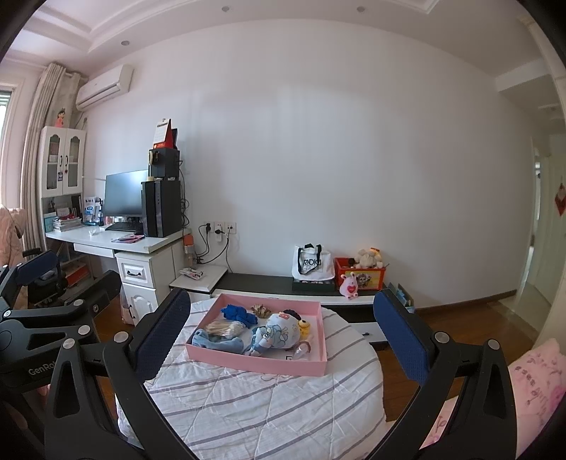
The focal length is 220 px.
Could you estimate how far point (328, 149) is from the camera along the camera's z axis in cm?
135.1

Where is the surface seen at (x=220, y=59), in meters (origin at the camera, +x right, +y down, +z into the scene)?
(-0.462, -1.300, 1.262)

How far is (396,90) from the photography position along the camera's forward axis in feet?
4.00

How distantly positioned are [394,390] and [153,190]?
1.80m

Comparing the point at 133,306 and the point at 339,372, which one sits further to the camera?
the point at 133,306

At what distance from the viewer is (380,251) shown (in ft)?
4.74

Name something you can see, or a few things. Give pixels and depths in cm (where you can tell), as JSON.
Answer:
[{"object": "light blue cloth", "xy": [221, 346], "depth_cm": 34.8}, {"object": "blue plush doll", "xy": [279, 331], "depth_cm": 37.9}, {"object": "striped quilted cover", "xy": [269, 407], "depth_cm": 25.7}, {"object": "scrunchie", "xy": [261, 310], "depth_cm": 52.5}, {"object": "pink cushion", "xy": [531, 382]}, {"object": "pink tray", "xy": [255, 364], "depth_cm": 33.4}]

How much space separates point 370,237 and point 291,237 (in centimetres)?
55.8

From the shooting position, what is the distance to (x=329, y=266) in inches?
52.65

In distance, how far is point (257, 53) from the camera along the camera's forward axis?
1240 mm

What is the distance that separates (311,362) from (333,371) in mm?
61

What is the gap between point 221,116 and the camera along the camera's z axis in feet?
4.44

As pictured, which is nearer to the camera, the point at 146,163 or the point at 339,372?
the point at 339,372

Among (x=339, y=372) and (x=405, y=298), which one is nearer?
(x=339, y=372)

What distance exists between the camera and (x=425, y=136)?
126.7 centimetres

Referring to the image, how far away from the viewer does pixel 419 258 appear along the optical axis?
4.713 feet

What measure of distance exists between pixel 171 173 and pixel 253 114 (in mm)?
670

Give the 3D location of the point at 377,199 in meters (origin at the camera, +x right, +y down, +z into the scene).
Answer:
(0.666, -0.201, 1.385)
